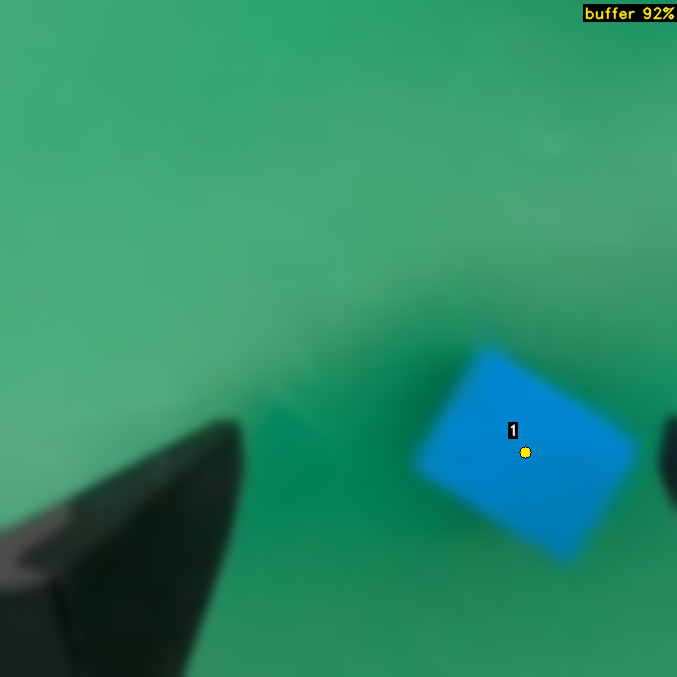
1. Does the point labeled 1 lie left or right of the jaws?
right
